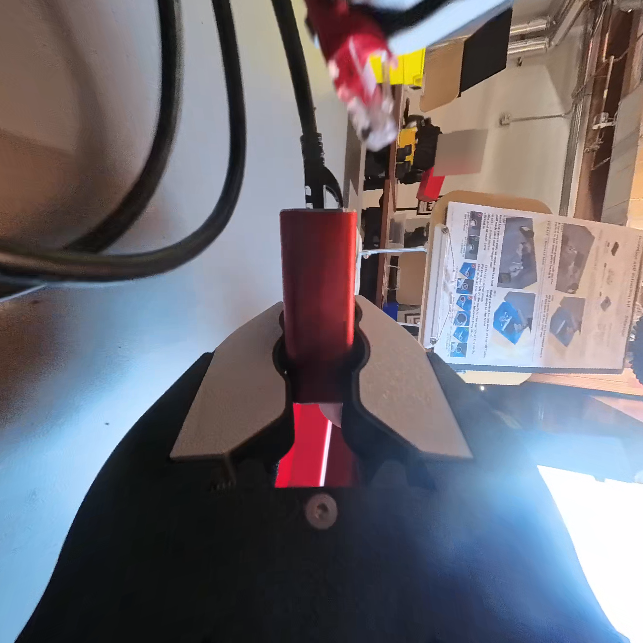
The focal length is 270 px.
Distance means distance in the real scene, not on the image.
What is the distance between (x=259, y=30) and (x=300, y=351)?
0.209 m

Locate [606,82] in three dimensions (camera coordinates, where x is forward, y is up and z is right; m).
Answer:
(2.872, 2.544, 3.039)

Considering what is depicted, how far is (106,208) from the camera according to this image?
3.60 inches

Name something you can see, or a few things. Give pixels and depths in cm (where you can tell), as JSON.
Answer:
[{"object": "black cord", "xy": [314, 153]}, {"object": "red plug", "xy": [362, 87], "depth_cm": 6.8}, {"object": "stand", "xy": [532, 288], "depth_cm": 49.8}, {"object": "switch", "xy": [317, 288], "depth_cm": 8.4}]

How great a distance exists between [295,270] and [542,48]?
5923mm

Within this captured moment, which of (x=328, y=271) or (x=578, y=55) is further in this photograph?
(x=578, y=55)

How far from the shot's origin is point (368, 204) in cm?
412.2

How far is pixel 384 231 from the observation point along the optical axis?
157.9 cm

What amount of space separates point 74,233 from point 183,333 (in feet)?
0.189

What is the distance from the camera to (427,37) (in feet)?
0.305

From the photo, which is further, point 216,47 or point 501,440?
point 216,47

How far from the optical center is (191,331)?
134 mm

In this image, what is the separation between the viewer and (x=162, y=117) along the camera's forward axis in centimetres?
9.7

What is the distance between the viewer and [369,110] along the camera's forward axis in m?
0.070

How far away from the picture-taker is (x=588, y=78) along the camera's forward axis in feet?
10.517

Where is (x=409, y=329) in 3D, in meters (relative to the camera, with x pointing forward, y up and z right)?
(1.422, -0.040, 0.463)

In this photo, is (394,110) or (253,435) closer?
(253,435)

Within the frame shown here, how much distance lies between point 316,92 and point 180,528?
1.163ft
